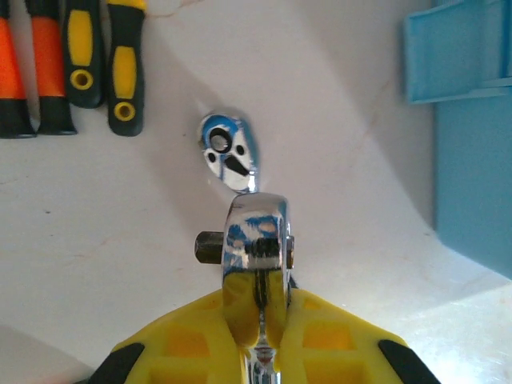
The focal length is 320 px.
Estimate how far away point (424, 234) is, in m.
0.214
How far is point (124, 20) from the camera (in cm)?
13.6
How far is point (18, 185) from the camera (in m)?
0.149
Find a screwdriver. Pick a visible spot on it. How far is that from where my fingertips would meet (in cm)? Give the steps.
Where the fingertips would meet: at (261, 308), depth ≈ 9.4 cm
Screwdriver: at (126, 14), depth ≈ 13.5 cm
Ahead = object depth - fingertip depth = 13.5 - 9.4 = 4.1 cm
Right of the fingertips ≈ -5.8 cm
Down from the fingertips ≈ -11.2 cm
Distance = √(ahead² + right² + down²) = √(4.1² + (-5.8)² + (-11.2)²) = 13.3 cm
